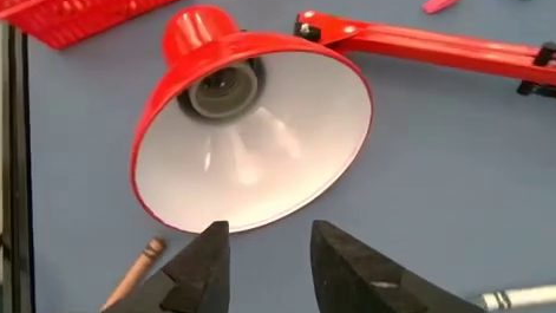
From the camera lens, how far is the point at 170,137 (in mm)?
206

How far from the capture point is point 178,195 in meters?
0.21

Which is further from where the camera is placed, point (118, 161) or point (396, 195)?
point (118, 161)

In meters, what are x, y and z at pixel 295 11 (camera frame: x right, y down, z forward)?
(0.012, -0.109, 0.298)

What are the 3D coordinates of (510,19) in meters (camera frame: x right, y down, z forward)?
(0.156, -0.092, 0.282)

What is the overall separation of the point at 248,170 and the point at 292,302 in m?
0.08

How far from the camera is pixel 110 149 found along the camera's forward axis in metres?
0.27

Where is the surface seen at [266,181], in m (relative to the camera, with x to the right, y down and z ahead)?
(-0.008, 0.015, 0.238)

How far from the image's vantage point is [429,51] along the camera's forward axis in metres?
0.24

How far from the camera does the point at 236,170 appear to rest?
0.778 ft

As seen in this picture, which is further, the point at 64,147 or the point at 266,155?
the point at 64,147

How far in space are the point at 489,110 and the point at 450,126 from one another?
2.7 cm

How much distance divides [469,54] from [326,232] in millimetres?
189

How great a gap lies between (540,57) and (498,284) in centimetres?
12.6

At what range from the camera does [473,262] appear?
0.23 metres

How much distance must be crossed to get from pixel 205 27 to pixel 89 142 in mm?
123

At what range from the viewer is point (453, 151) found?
0.821 ft

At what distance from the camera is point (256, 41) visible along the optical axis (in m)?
0.16

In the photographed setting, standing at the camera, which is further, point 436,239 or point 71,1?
point 71,1

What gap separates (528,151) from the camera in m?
0.25

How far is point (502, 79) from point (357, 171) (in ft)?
0.37
